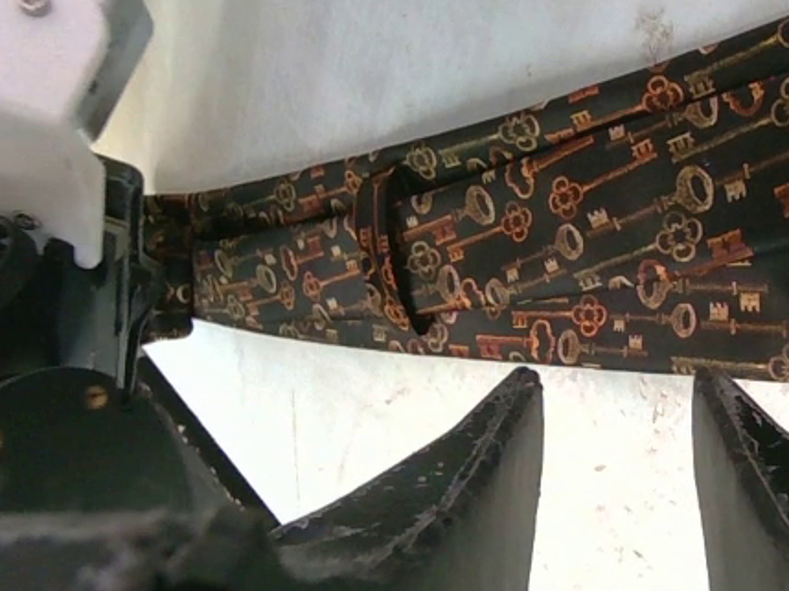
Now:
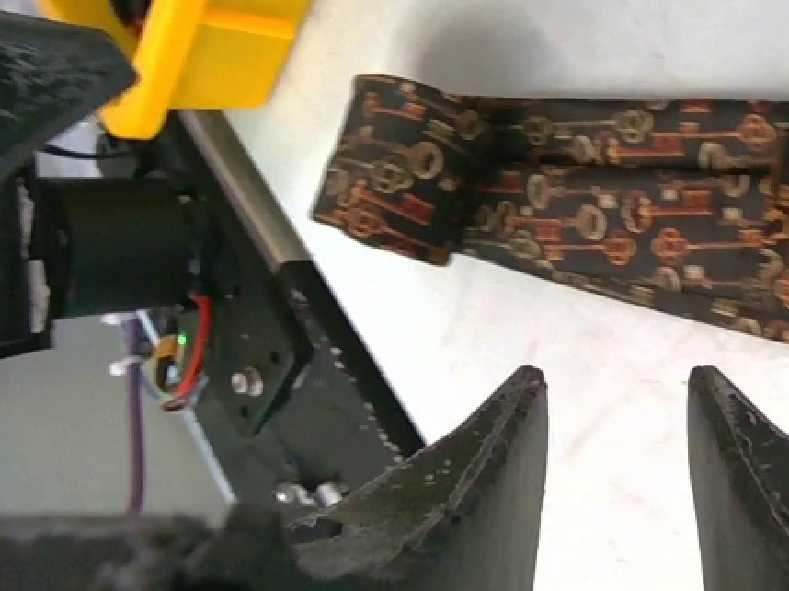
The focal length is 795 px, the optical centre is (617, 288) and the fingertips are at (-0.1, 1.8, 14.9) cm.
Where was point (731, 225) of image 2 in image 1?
[339, 260]
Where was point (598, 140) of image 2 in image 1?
[271, 213]
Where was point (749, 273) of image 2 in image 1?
[361, 296]
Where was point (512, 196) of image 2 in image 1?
[210, 270]
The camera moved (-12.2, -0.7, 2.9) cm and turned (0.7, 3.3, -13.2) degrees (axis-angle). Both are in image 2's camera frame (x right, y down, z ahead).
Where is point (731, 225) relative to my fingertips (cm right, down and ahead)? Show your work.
In image 1: (339, 260)
Lens distortion: small
Without the rotation = (339, 260) rotated by (-0.7, -3.3, 13.2) degrees = (300, 200)
Shift in x = 300 - 731 = -431 px
Pixels from centre = 300 - 617 = -317 px
Depth = (focal length * move right - pixels from centre * move ahead) / shift = (795 * (-12.2) - (-317) * 2.9) / (-431) = (-9699 - (-919.3)) / (-431) = -8779.7 / (-431) = 20.4 cm
Right of the camera = (x - centre x) * depth / focal length = (731 - 617) * 20.4 / 795 = 2.9 cm
Down from the camera = (y - centre y) * depth / focal length = (225 - 288) * 20.4 / 795 = -1.6 cm
From the fingertips = (right, down, depth) - fingertips = (2.9, -1.6, 20.4) - (-0.1, 1.8, 14.9) = (3.0, -3.4, 5.5) cm
If I closed now, would that point be between the fingertips? no
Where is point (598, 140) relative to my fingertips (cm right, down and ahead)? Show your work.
In image 1: (271, 213)
Lens distortion: small
Without the rotation = (271, 213) rotated by (-0.7, -3.3, 13.2) degrees = (242, 137)
Shift in x = 242 - 598 = -356 px
Pixels from centre = 242 - 617 = -375 px
Depth = (focal length * move right - pixels from centre * move ahead) / shift = (795 * (-12.2) - (-375) * 2.9) / (-356) = (-9699 - (-1087.5)) / (-356) = -8611.5 / (-356) = 24.2 cm
Right of the camera = (x - centre x) * depth / focal length = (598 - 617) * 24.2 / 795 = -0.6 cm
Down from the camera = (y - centre y) * depth / focal length = (140 - 288) * 24.2 / 795 = -4.5 cm
From the fingertips = (right, down, depth) - fingertips = (-0.6, -4.5, 24.2) - (-0.1, 1.8, 14.9) = (-0.5, -6.3, 9.3) cm
If I closed now, would that point be between the fingertips? no
